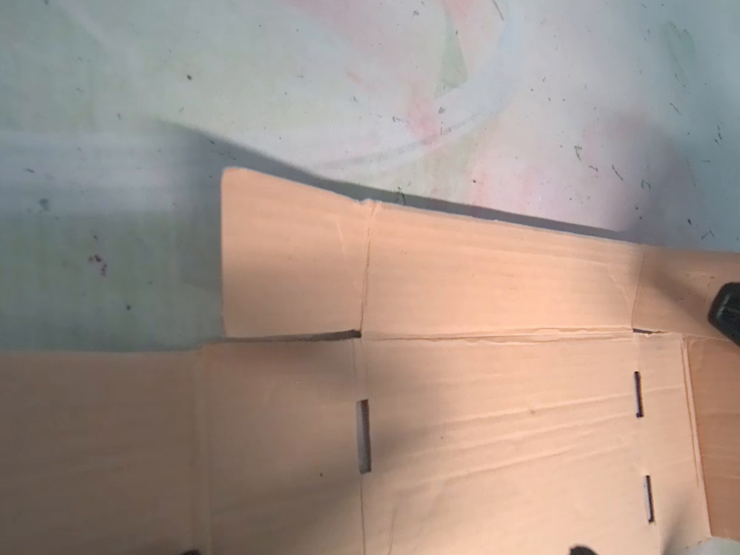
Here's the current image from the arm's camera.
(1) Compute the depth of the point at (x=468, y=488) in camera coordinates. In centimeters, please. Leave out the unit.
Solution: 13.0
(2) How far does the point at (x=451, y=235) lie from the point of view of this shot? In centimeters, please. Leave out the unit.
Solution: 13.9
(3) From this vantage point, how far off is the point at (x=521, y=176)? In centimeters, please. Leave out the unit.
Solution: 17.7
